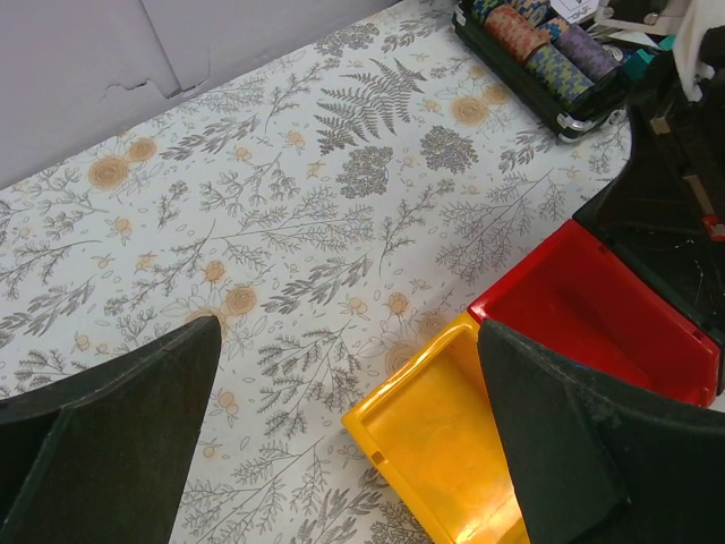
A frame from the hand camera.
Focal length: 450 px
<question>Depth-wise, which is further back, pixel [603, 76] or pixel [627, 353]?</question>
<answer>Pixel [603, 76]</answer>
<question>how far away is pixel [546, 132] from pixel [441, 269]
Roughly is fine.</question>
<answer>0.20 meters</answer>
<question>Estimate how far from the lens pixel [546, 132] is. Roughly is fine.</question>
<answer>0.48 meters</answer>
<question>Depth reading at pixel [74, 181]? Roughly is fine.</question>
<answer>0.45 meters</answer>
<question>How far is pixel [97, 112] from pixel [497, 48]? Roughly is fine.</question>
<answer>0.43 meters</answer>
